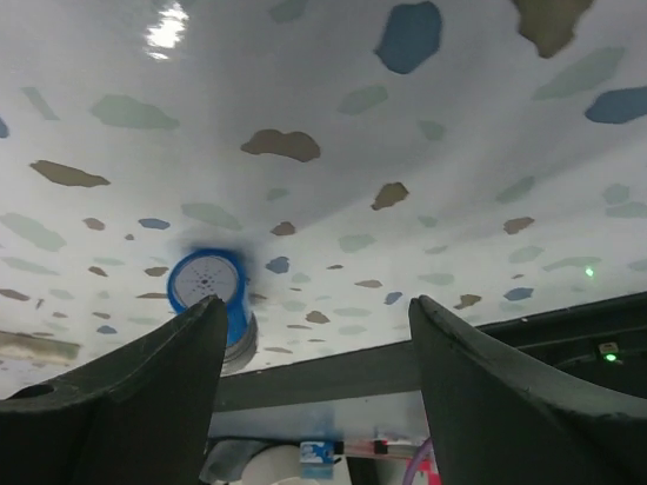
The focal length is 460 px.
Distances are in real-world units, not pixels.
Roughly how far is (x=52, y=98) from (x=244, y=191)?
52mm

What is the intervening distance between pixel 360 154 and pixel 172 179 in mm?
53

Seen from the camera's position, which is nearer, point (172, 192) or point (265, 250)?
point (172, 192)

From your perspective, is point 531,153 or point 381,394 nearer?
point 531,153

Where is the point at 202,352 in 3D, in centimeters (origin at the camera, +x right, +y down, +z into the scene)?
(-3.1, 2.8, 11.8)

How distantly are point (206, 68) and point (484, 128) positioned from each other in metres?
0.06

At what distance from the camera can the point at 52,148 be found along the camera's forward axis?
118mm

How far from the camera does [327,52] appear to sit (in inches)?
3.47

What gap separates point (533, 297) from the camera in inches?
7.95

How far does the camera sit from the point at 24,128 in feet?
0.36

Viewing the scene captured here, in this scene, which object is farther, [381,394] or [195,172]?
[381,394]

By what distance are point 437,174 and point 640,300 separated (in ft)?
0.46

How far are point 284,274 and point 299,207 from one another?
5.3 centimetres

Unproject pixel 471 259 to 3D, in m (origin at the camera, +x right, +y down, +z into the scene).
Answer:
(0.054, 0.006, 0.170)

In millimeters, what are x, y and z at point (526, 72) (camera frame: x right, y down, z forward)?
(40, -34, 91)

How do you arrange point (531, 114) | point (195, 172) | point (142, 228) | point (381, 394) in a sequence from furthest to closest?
point (381, 394) > point (142, 228) > point (195, 172) > point (531, 114)

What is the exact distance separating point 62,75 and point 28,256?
0.11 metres

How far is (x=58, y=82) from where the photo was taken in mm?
97

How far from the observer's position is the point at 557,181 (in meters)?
0.12

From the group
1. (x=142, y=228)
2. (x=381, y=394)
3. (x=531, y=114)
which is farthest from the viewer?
(x=381, y=394)

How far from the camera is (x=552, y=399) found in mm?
64

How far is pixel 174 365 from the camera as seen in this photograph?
0.10 m

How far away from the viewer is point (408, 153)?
0.378 feet
